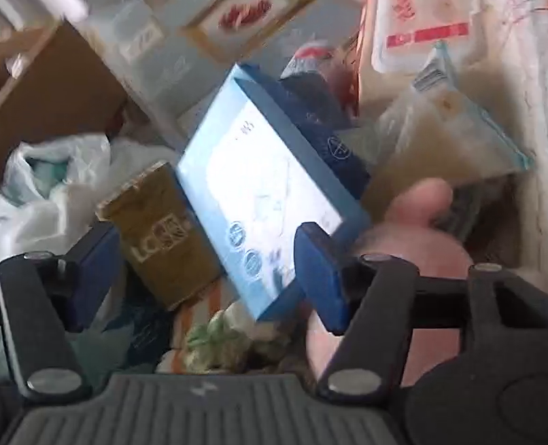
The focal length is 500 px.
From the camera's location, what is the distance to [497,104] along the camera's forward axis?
0.29 metres

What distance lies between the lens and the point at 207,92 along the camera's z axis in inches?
19.12

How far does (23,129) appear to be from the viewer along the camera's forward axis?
433mm

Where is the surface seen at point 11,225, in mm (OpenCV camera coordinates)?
(-178, 8, 317)

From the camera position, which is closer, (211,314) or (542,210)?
(542,210)

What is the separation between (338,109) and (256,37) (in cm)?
20.8

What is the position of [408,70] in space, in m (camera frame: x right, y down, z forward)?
(0.092, -0.097, 0.320)

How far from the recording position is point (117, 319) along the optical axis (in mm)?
299

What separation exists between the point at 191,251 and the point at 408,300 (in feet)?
0.74

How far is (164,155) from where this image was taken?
0.38 meters

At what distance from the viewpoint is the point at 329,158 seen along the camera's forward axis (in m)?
0.28

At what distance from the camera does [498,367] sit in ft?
0.21

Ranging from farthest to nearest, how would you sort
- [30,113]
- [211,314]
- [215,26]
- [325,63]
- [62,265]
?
1. [215,26]
2. [30,113]
3. [325,63]
4. [211,314]
5. [62,265]

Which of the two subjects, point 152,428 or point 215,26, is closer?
point 152,428

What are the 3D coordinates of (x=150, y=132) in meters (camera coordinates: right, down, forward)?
(-0.122, -0.089, 0.490)

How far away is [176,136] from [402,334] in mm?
421

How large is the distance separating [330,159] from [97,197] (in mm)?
156

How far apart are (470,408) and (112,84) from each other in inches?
20.95

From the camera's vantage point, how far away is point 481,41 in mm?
303

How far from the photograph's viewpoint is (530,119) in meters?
0.26

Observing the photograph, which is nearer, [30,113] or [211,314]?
[211,314]

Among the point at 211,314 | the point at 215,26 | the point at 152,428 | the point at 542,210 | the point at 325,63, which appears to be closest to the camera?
the point at 152,428

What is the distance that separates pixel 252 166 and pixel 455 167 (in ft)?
0.36
